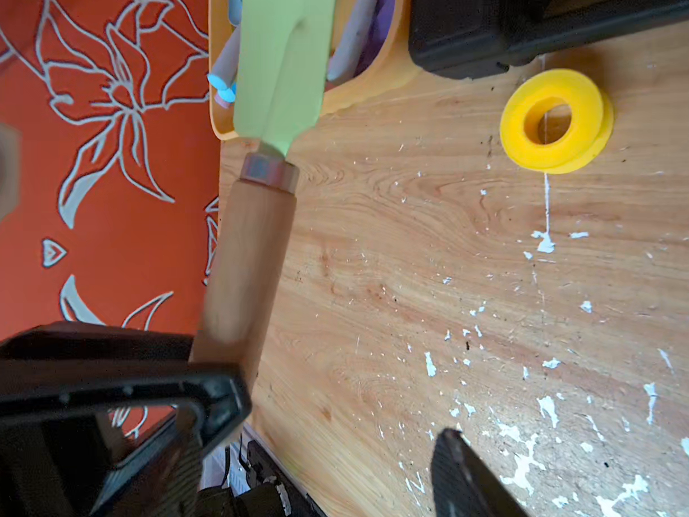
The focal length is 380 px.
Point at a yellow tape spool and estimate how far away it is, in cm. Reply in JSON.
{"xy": [559, 86], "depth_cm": 23.2}
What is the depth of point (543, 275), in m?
0.263
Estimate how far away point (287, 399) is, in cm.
52.8
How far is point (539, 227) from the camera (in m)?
0.265
